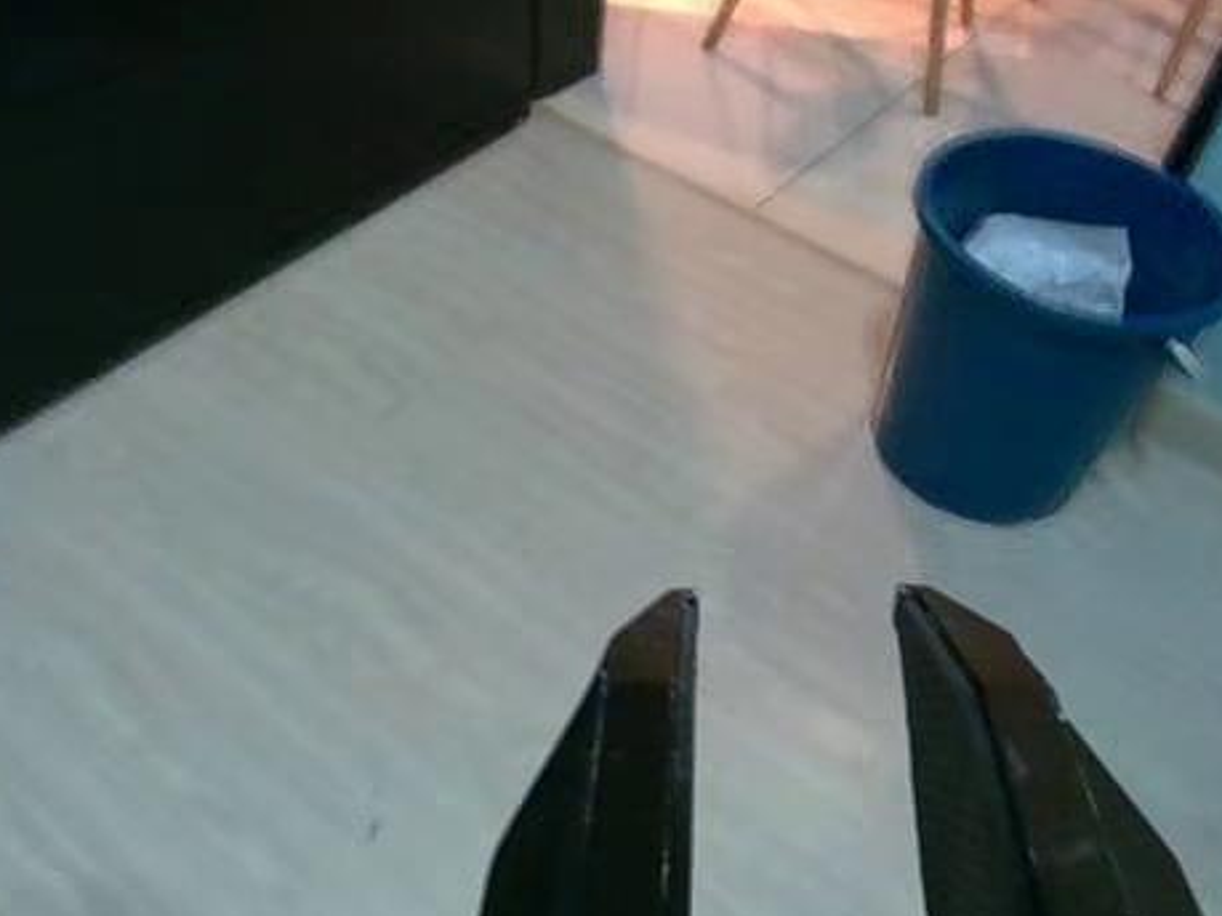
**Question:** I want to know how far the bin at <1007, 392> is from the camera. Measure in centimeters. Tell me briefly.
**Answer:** From the viewpoint of this photo, the bin at <1007, 392> is 90.1 cm away.

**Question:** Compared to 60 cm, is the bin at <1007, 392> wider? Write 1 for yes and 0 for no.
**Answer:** 0

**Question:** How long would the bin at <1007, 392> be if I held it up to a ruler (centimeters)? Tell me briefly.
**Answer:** Based on the photo, the length of the bin at <1007, 392> is estimated at 35.6 cm.

